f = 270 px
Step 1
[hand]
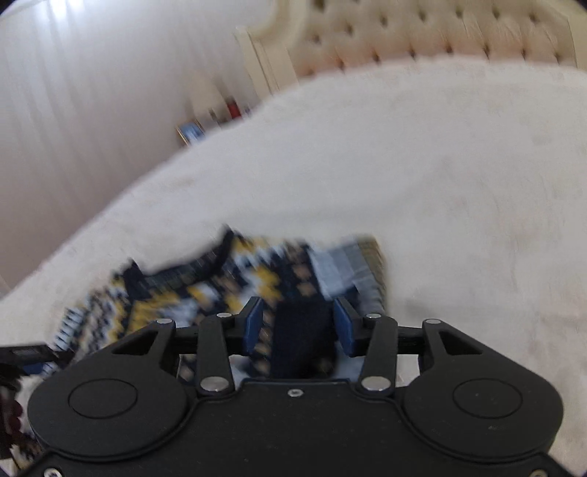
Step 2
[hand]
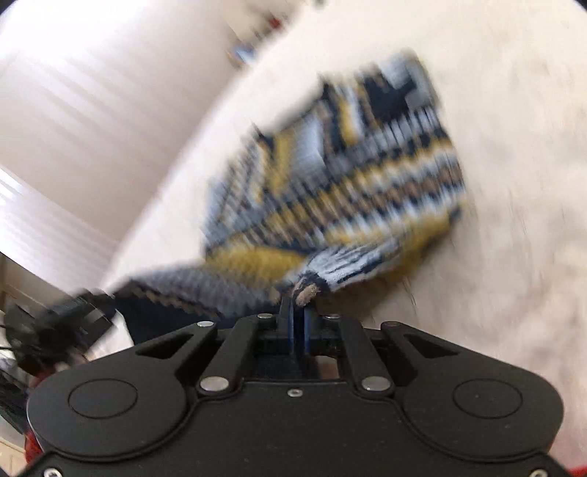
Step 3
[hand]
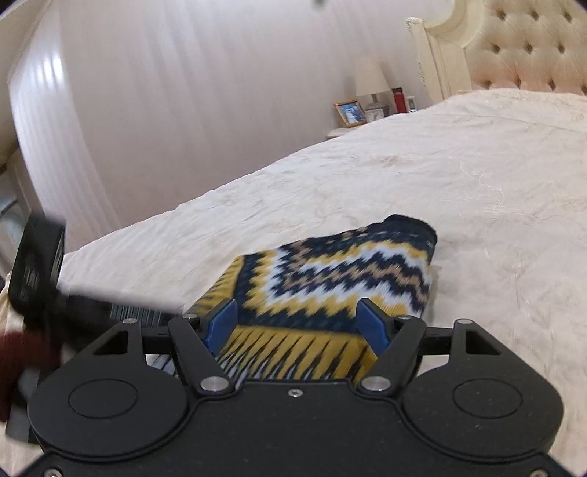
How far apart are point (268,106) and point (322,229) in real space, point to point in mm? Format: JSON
{"estimate_mm": 1128}
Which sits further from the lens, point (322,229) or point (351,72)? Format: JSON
{"estimate": "point (351,72)"}
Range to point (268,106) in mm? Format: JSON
{"estimate_mm": 1249}
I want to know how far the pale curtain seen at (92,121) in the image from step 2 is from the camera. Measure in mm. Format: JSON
{"estimate_mm": 1055}
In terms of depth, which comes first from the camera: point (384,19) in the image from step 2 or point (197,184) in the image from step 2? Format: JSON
{"estimate": "point (384,19) in the image from step 2"}
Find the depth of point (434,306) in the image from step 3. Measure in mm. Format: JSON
{"estimate_mm": 204}
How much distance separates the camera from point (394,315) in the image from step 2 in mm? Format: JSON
{"estimate_mm": 168}
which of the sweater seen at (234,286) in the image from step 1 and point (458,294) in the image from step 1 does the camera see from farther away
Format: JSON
{"estimate": "sweater seen at (234,286) in the image from step 1"}
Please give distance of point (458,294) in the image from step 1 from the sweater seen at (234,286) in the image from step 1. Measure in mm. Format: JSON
{"estimate_mm": 184}
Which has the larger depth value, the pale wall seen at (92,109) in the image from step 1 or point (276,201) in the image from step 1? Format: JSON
{"estimate": "pale wall seen at (92,109) in the image from step 1"}
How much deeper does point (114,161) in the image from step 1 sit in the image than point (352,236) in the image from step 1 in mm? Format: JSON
{"estimate_mm": 865}
